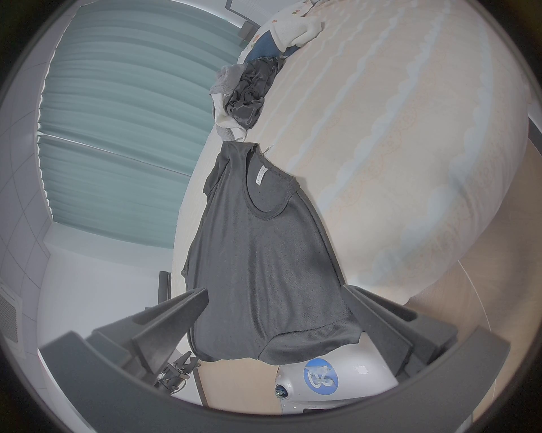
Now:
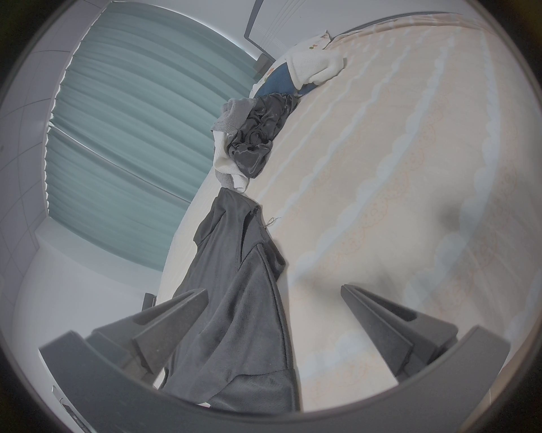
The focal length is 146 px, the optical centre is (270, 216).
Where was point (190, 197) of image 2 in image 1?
[190, 170]
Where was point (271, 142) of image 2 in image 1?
[263, 98]
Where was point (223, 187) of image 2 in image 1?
[225, 140]
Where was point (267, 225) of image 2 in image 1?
[264, 152]
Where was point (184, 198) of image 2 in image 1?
[185, 173]
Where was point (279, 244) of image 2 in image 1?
[274, 161]
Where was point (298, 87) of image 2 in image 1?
[282, 50]
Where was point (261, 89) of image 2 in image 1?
[250, 55]
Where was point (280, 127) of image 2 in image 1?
[269, 85]
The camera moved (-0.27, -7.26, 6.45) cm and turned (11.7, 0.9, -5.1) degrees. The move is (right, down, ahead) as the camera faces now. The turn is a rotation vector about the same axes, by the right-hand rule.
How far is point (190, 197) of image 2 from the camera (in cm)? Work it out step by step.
Same point in image 1: (190, 170)
Lens distortion: too large to triangulate
Depth by eye ≈ 158.5 cm
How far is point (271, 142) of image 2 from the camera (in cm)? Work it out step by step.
Same point in image 1: (263, 98)
Lens distortion: too large to triangulate
Depth by eye ≈ 32.2 cm
